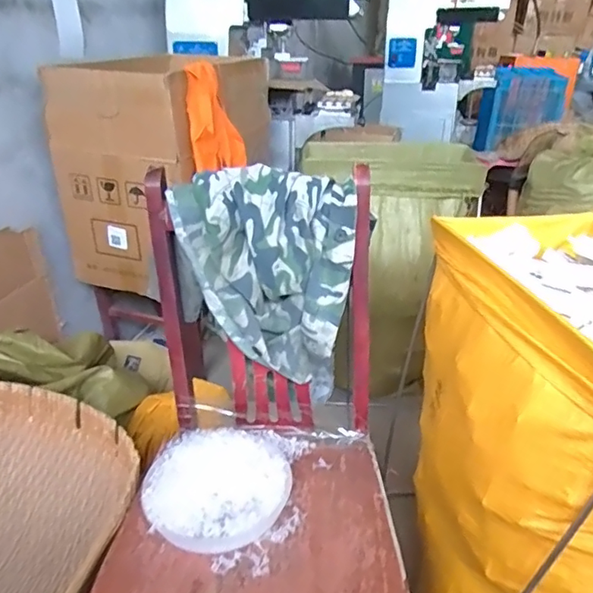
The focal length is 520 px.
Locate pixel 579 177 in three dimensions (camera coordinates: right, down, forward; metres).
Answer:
(1.045, -0.438, 1.919)

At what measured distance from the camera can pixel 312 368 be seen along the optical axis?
0.84 m

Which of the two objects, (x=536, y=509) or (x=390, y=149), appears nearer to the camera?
(x=536, y=509)

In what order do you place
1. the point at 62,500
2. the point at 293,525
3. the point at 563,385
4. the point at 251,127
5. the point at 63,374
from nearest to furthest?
1. the point at 563,385
2. the point at 293,525
3. the point at 62,500
4. the point at 63,374
5. the point at 251,127

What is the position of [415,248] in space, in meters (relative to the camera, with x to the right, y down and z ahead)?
(0.361, -0.146, 1.572)

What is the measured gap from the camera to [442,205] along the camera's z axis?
1.56 meters

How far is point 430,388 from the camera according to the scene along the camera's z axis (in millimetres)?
939

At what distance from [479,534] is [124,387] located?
95.1 centimetres

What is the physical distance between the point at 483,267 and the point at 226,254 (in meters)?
0.40

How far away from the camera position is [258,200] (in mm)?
776

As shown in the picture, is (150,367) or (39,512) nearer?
(39,512)

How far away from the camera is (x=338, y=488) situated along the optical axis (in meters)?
0.85

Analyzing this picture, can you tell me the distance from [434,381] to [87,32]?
5.206ft

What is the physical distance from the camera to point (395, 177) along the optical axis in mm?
1534

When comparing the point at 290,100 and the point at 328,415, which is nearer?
the point at 328,415

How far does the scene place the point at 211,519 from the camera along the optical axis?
0.77 meters

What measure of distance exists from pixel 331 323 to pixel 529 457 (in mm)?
327

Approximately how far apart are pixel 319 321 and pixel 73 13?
4.767ft

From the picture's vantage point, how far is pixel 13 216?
59.15 inches

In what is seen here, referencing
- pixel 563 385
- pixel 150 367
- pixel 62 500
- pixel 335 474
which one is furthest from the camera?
pixel 150 367

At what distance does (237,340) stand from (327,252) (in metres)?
0.20

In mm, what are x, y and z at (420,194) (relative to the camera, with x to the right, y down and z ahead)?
(365, -300, 1532)

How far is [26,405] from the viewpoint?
1014 millimetres
